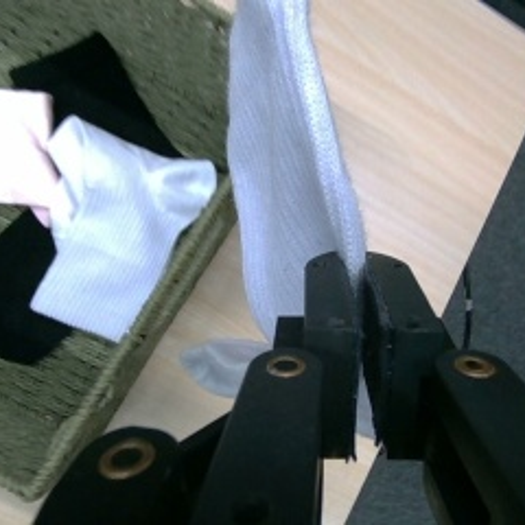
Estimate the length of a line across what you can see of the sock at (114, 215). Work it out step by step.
Actual size ≈ 12.8 cm
Endpoints: (78, 327), (138, 146)
Size in pixels = √((138 - 78)² + (327 - 146)²) = 191 px
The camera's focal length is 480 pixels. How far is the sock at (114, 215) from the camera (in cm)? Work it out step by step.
Distance = focal length · actual size / size in pixels = 480 · 12.8 / 191 = 32.2 cm
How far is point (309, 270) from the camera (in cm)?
10.7
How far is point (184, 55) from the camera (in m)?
0.31
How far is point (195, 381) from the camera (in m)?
0.34
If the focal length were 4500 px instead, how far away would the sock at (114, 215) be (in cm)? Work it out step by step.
Distance = focal length · actual size / size in pixels = 4500 · 12.8 / 191 = 301.6 cm
